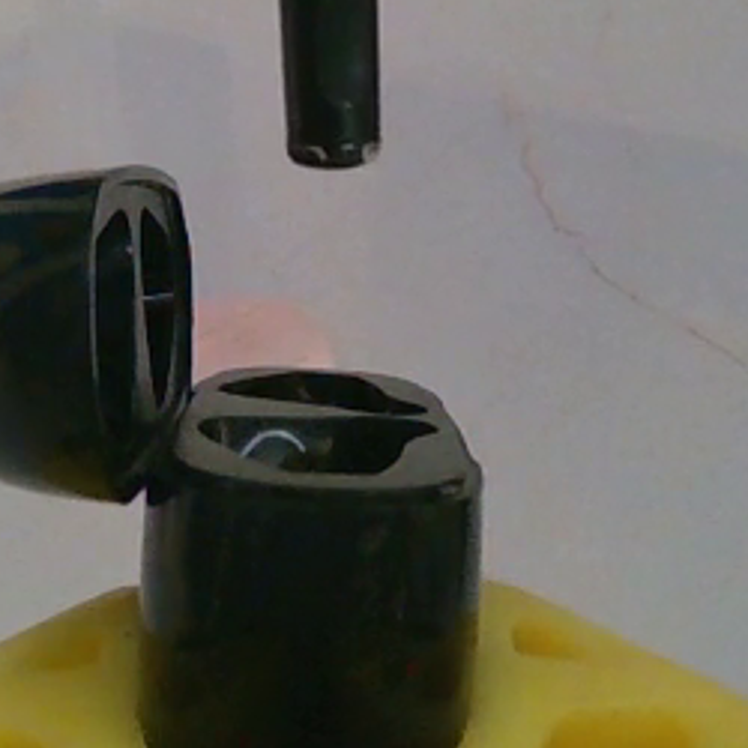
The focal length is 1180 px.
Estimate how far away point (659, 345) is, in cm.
31.8
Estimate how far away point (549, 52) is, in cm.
49.1
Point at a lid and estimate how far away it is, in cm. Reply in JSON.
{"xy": [43, 303], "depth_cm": 6.7}
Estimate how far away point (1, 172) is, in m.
0.41
